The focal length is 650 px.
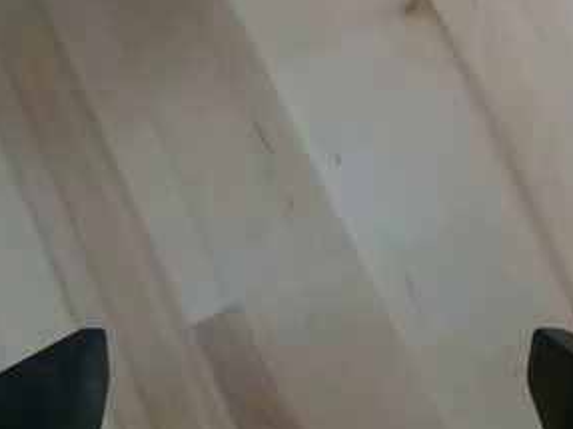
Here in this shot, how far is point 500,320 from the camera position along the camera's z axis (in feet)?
0.507

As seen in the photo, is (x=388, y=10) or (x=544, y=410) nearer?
(x=544, y=410)

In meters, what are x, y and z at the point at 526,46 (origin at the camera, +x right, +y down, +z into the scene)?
(0.060, -0.042, 0.166)

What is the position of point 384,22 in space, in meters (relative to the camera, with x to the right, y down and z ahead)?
(0.025, -0.049, 0.170)

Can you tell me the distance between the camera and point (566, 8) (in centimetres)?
16.8

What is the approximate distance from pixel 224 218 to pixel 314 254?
0.024 m

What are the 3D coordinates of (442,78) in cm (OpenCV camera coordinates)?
(3.9, -3.4, 16.6)

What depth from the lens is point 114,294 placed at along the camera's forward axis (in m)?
0.163

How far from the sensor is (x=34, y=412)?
0.253 feet

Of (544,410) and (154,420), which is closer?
(544,410)

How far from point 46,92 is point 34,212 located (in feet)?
0.106

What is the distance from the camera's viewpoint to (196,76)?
0.171 meters

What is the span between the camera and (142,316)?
161 mm

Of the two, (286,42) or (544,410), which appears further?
(286,42)

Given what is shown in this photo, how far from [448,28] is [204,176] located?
72 mm

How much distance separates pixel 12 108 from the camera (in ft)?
0.569

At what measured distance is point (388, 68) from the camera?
0.168 meters

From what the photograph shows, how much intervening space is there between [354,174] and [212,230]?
38 millimetres

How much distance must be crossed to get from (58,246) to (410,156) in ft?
0.301

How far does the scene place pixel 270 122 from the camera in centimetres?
16.8

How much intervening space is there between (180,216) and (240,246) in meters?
0.017
